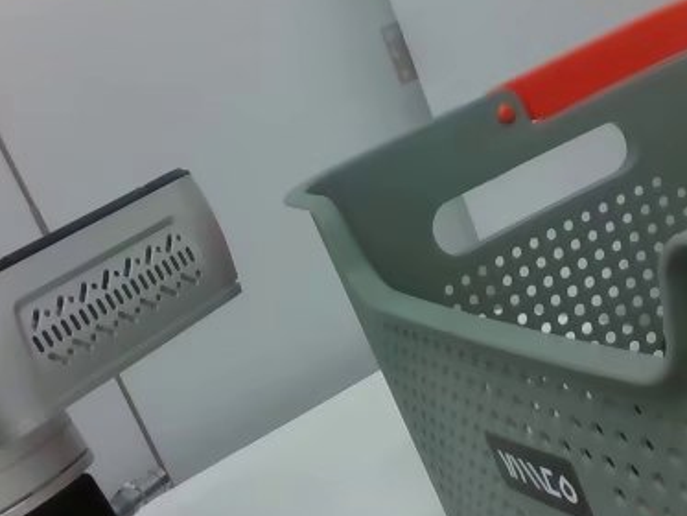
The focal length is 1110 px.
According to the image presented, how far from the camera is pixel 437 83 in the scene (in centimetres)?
78.5

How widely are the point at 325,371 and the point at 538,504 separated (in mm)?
505

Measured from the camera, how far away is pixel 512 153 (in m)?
0.524

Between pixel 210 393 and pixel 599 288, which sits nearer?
pixel 599 288

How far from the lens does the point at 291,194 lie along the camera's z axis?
46.4 cm

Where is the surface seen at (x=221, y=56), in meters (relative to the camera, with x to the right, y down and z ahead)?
(-0.086, -0.142, 0.794)

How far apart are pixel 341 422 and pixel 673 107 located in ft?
1.075

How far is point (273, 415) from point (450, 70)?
0.292 m

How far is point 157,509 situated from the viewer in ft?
2.448

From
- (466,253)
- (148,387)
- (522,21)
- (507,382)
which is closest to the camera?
(507,382)

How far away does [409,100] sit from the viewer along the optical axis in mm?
833

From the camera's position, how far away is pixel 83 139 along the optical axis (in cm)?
77.3

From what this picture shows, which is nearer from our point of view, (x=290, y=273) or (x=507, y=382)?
(x=507, y=382)

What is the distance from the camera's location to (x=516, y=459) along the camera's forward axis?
0.360 meters

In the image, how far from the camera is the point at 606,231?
1.800 feet

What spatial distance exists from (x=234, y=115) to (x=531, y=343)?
0.533m

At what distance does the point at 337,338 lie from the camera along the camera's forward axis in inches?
33.81

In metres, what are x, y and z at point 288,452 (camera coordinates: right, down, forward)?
(-0.037, 0.131, 0.748)

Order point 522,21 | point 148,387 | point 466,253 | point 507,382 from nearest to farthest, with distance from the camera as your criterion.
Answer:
1. point 507,382
2. point 466,253
3. point 522,21
4. point 148,387

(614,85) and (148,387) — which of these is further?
(148,387)

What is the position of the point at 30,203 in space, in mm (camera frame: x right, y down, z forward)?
(-214, -37, 768)

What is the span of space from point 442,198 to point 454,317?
0.576 ft

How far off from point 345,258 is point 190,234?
6.7 cm
